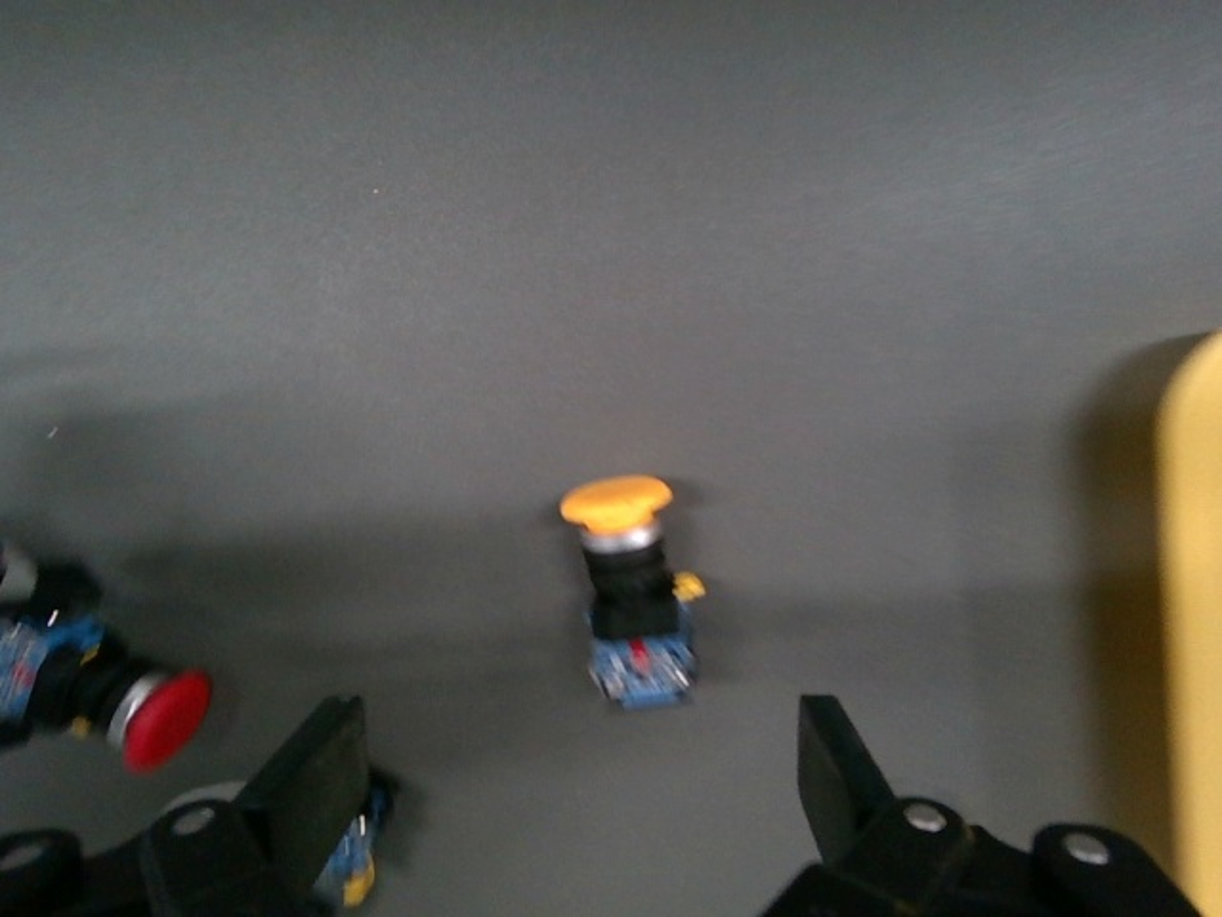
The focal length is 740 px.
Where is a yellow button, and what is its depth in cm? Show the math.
Pixel: (613, 505)
Opposite edges: (566, 517), (670, 491)
Size in the image = sqrt((670 - 566)**2 + (517 - 491)**2) = 107 px
Real size ~ 3.8 cm
Depth = focal length * real size / size in the image = 740 * 3.8 / 107 = 26.3 cm
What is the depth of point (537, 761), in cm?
30.1
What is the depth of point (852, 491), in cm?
27.4
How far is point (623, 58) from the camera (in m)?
0.26
